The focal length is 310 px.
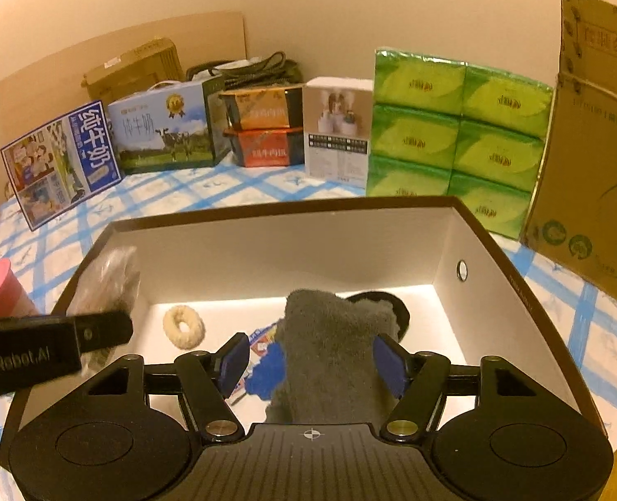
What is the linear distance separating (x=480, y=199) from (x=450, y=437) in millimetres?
438

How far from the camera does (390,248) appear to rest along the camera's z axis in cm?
29.8

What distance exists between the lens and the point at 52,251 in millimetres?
441

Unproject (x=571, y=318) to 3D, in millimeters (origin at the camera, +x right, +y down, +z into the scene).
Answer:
(330, 80, 274)

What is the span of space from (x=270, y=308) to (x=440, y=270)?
0.188 m

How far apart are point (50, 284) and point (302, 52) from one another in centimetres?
133.1

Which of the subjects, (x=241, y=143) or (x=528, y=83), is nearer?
(x=528, y=83)

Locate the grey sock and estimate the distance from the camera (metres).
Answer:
(333, 352), 0.194 metres

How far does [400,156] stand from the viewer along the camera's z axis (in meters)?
0.439

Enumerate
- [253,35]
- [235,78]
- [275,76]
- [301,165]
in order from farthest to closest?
[253,35]
[275,76]
[235,78]
[301,165]

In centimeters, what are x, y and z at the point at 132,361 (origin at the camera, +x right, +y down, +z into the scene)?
(-5.9, 3.6, 8.6)

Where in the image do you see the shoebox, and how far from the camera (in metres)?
(271, 248), 0.289 metres

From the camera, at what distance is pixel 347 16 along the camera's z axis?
3.125 feet

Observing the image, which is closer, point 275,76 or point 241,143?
point 241,143

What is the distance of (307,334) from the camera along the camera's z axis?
0.681 ft

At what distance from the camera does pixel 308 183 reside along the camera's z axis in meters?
0.558

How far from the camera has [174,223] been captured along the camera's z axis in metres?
0.265

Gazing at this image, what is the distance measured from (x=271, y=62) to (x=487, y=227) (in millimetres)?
1242

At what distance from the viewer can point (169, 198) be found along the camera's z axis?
1.819ft
